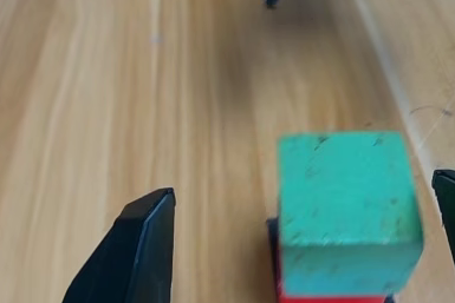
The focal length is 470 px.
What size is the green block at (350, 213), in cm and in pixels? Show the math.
Real size ~ 5.5 cm
Edge pixels: (350, 132), (350, 295)
Size in pixels = 295 - 132 = 163 px
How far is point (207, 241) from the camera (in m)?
0.224
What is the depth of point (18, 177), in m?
0.254
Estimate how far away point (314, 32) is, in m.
0.310
